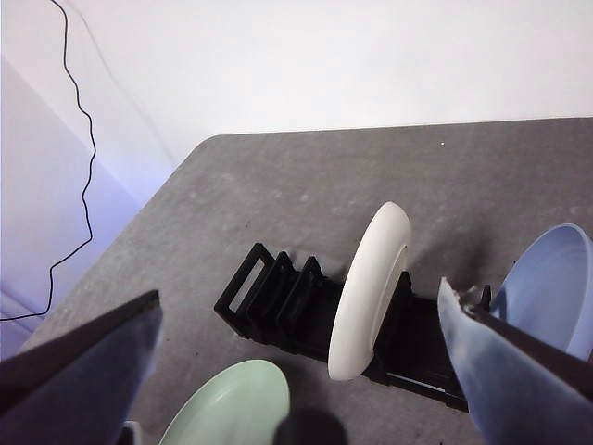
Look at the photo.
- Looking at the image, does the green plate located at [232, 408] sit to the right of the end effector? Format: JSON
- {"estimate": false}
